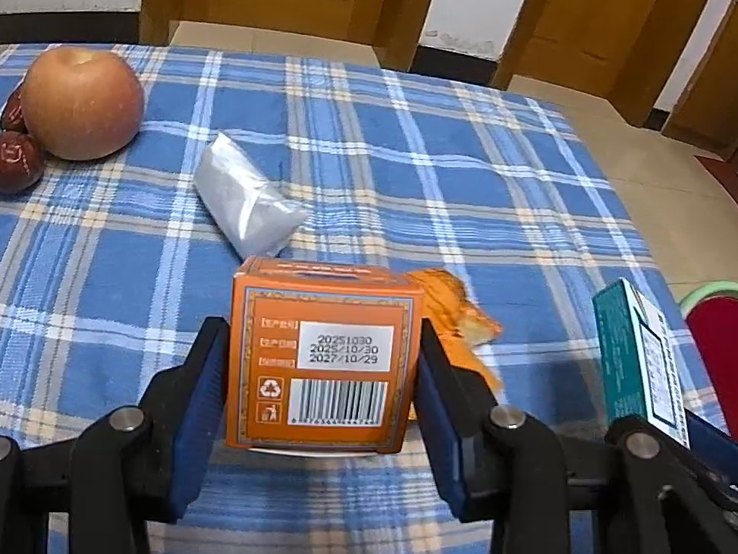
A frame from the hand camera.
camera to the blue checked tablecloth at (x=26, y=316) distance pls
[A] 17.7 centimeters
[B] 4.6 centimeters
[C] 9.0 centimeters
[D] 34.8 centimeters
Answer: A
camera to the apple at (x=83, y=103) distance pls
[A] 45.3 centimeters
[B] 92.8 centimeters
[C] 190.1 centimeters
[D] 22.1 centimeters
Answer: D
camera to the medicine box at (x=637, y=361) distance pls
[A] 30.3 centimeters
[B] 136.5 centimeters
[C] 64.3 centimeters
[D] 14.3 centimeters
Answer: D
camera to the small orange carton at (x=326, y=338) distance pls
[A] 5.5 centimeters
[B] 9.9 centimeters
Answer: B
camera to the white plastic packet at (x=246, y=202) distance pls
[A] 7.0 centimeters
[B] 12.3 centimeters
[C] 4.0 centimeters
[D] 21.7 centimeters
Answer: D
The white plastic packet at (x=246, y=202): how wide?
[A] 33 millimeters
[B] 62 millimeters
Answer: A
